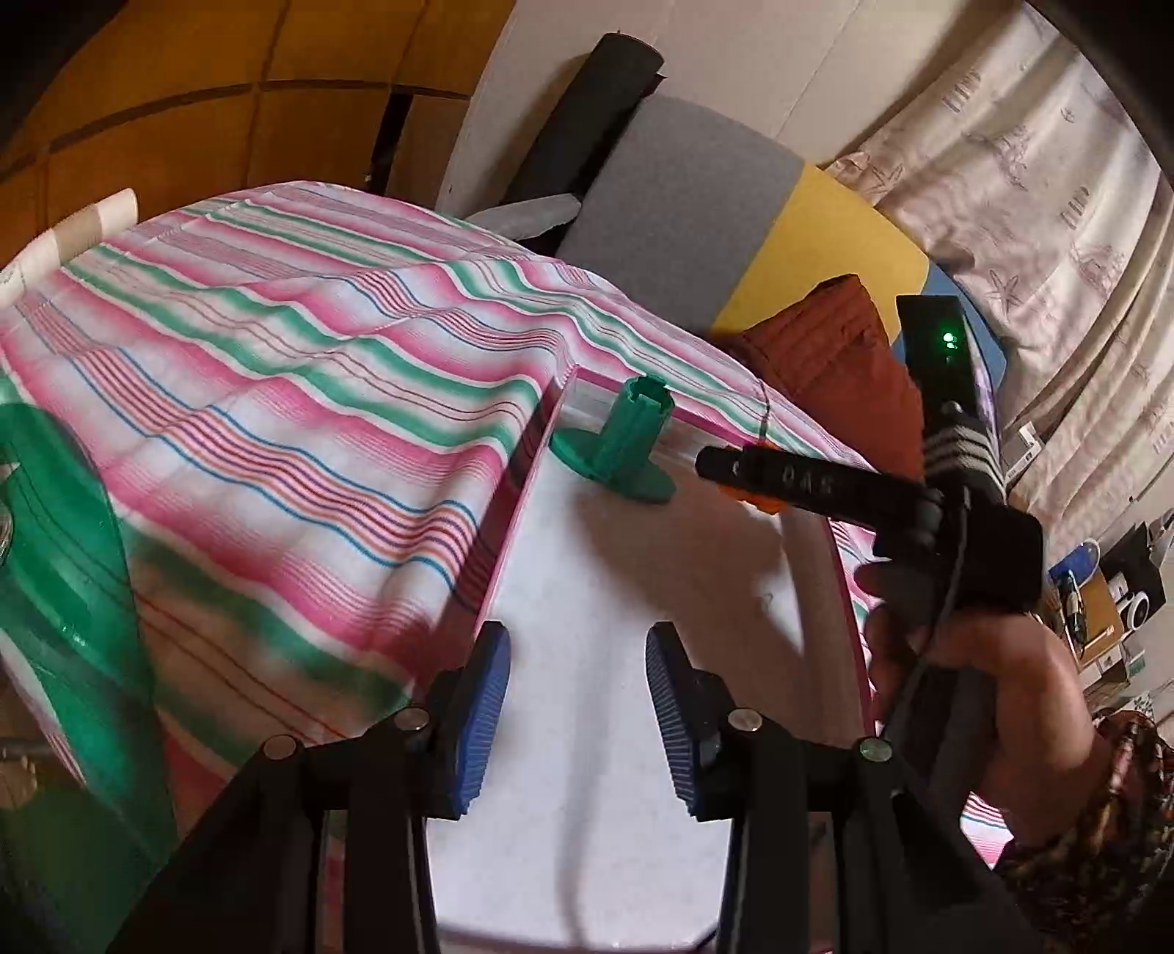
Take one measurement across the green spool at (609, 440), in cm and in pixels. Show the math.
Physical size ≈ 6.1 cm
Edges: (549, 441), (657, 440)
Size in the image = √((657 − 549)² + (441 − 440)²) = 108 px
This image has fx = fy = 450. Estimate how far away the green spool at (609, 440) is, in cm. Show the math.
Depth = focal length × physical size / size in the image = 450 × 6.1 / 108 = 25.4 cm
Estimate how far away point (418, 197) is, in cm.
98.9
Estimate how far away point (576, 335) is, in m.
0.335
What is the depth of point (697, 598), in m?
0.220
